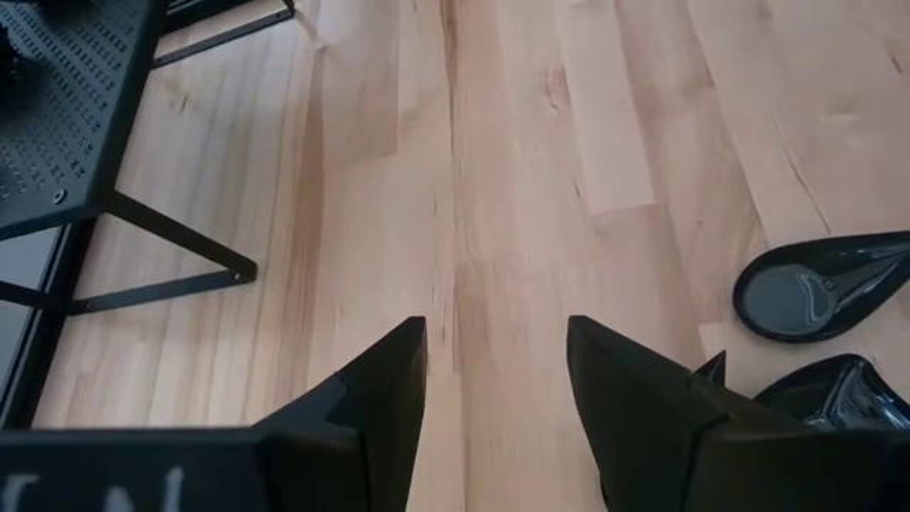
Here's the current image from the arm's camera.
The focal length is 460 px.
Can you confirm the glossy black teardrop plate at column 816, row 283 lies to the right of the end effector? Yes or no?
Yes
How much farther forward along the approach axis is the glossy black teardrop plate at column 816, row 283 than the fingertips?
Approx. 11.7 cm
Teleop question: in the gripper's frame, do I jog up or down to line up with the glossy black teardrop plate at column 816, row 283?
Down
